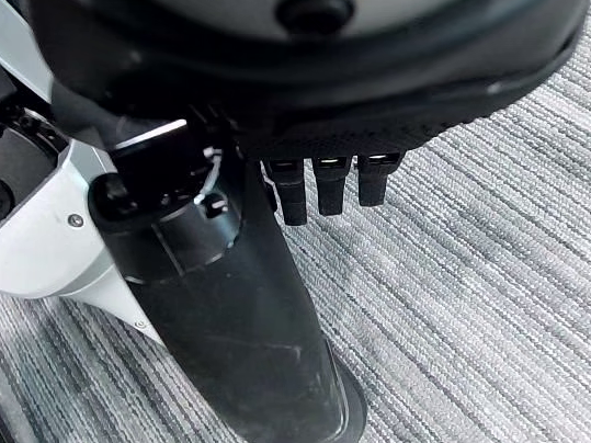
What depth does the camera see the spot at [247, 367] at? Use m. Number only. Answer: 0.082
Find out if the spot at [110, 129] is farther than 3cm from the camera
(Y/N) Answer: Y
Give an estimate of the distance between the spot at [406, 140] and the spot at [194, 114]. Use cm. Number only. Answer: 4.2
